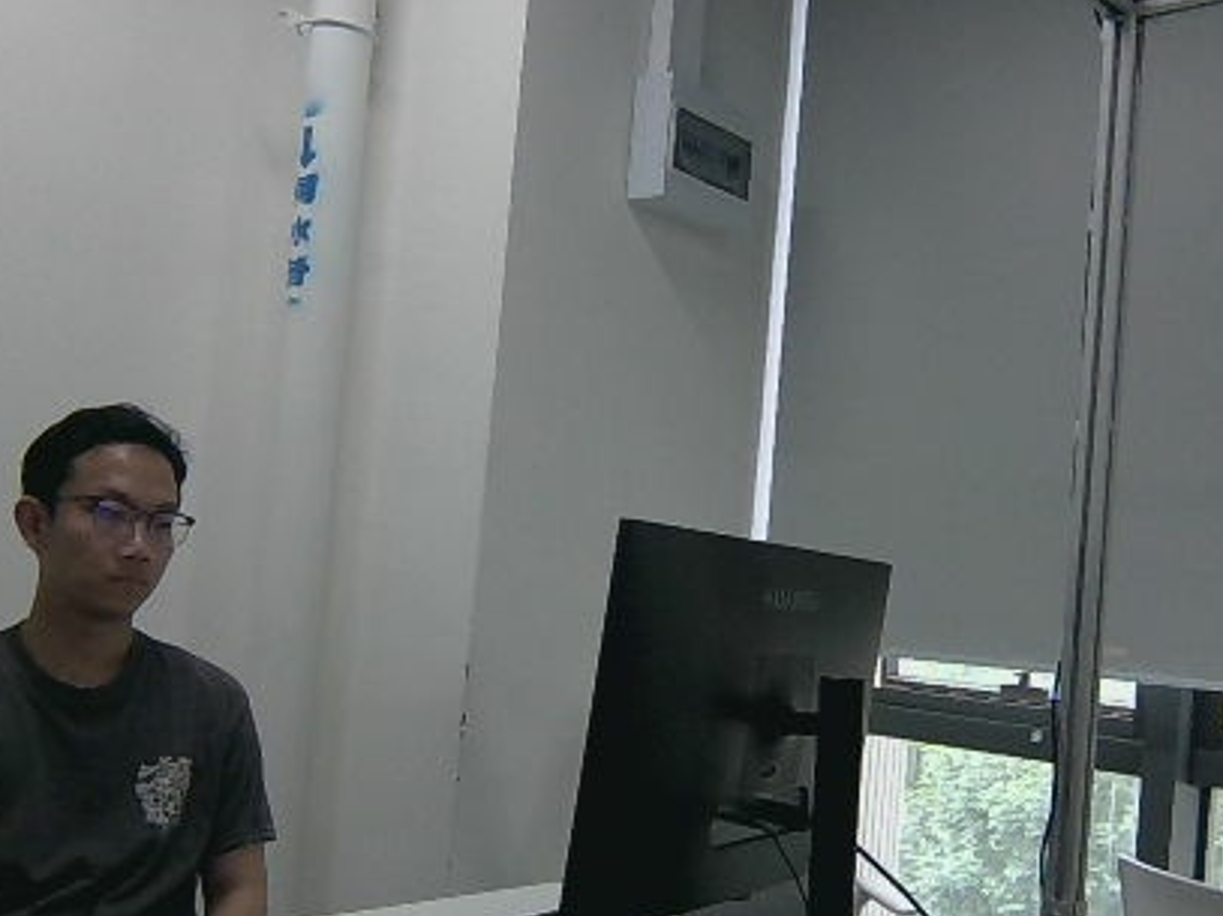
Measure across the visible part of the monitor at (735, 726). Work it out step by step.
Actual span ≈ 31.3 cm
Opposite edges: (707, 906), (764, 541)
Span in the image = √((764 - 707)² + (906 - 541)²) = 369 px
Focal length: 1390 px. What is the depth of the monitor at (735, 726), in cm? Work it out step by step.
Depth = focal length · actual span / span in the image = 1390 · 31.3 / 369 = 117.9 cm
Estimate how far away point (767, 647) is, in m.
1.220
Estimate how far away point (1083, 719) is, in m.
1.331
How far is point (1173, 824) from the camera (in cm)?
256.8
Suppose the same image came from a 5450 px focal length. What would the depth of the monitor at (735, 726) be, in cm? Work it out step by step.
Depth = focal length · actual span / span in the image = 5450 · 31.3 / 369 = 462.3 cm
